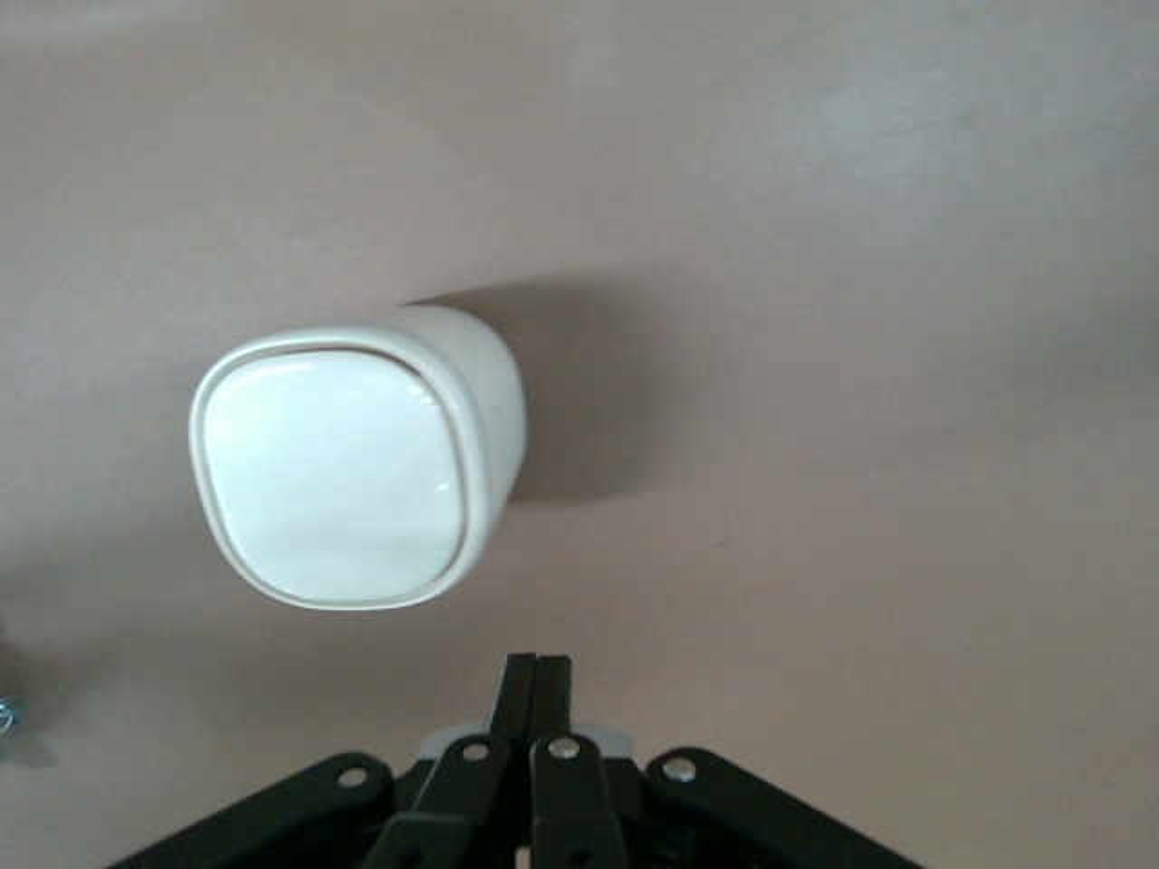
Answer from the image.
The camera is 0.405 m above the work surface.
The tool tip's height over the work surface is 0.274 m.
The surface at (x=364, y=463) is 0.136 m above the work surface.
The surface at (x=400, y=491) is 0.135 m above the work surface.
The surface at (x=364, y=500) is 0.135 m above the work surface.
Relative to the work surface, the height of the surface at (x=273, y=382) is 0.137 m.
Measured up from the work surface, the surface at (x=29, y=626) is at 0.000 m.
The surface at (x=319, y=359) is 0.137 m above the work surface.
